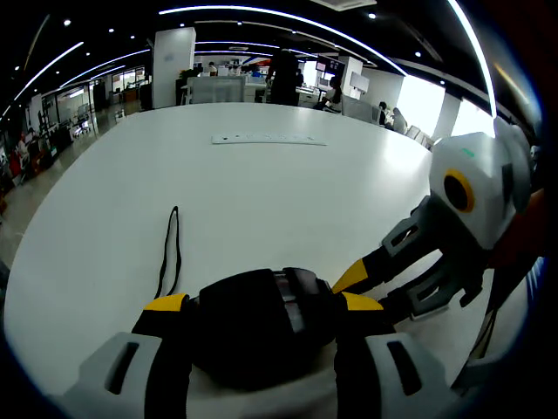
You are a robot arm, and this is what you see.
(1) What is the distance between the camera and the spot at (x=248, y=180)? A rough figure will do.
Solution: 28cm.
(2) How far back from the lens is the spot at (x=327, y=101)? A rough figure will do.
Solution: 274cm.
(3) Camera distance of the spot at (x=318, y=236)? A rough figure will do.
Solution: 21cm.
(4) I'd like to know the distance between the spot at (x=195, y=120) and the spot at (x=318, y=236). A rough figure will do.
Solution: 53cm.
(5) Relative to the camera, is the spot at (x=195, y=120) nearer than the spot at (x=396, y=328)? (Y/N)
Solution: N.
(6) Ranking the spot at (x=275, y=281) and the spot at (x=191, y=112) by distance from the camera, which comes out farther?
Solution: The spot at (x=191, y=112).
